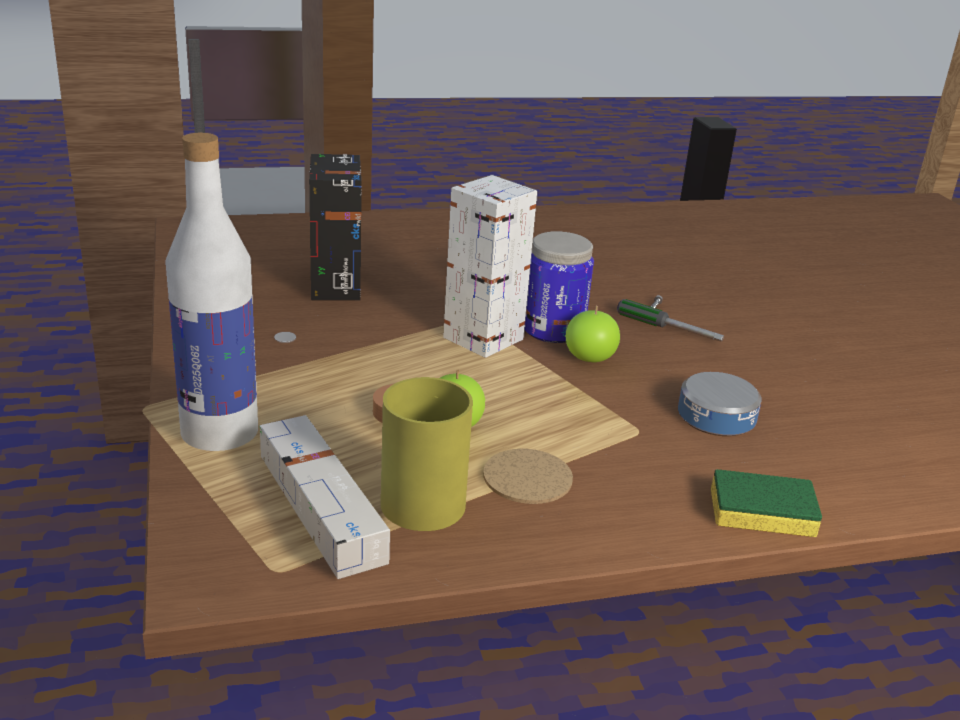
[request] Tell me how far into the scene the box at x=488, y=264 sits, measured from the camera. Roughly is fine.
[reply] around 1.2 m
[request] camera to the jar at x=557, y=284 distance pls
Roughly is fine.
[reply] around 1.2 m
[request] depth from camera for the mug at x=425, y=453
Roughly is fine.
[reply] around 0.9 m
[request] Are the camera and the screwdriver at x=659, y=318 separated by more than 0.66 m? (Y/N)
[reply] Y
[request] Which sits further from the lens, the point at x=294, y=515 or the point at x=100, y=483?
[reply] the point at x=100, y=483
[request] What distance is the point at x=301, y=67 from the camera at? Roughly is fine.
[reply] around 2.8 m
